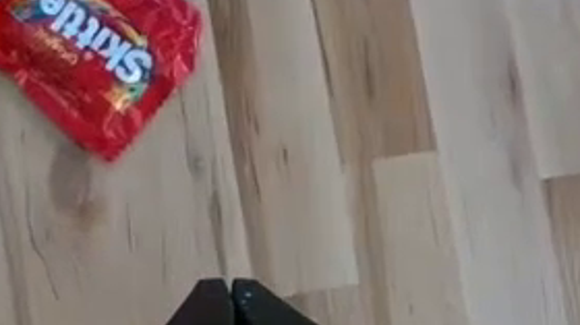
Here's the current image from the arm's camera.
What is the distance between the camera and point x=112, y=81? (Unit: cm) Close to 26 cm.
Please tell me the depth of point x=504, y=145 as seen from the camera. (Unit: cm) The depth is 31 cm.
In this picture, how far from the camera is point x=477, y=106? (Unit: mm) I'd estimate 308 mm.
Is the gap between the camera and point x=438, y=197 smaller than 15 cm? No.
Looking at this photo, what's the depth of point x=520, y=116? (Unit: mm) That's 313 mm.
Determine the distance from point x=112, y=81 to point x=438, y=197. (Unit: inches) About 6 in, straight-line.
